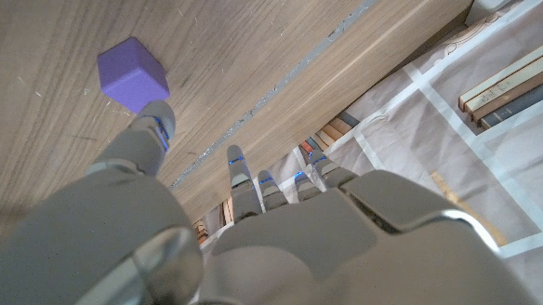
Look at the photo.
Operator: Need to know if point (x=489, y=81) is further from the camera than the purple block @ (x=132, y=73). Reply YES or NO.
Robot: YES.
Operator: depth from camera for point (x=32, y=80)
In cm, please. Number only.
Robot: 19.2
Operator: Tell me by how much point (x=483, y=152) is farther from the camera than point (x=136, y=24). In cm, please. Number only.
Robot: 17.8
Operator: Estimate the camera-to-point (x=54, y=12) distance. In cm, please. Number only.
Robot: 16.2
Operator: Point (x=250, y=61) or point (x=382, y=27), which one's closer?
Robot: point (x=250, y=61)
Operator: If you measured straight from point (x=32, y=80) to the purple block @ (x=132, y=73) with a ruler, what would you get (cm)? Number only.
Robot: 9.7
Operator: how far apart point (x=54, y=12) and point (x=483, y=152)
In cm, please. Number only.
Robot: 59.2
